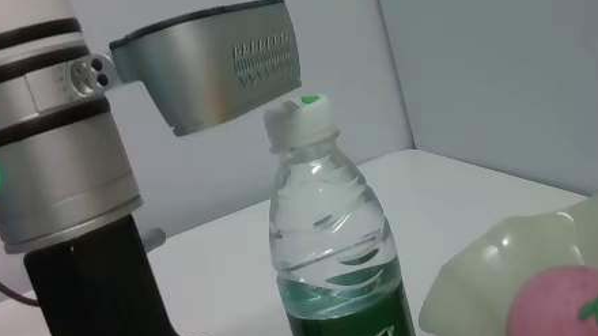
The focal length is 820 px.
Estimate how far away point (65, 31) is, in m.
0.312
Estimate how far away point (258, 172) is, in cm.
85.4
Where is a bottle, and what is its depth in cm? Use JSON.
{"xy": [344, 293], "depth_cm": 38.3}
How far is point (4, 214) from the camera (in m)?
0.301
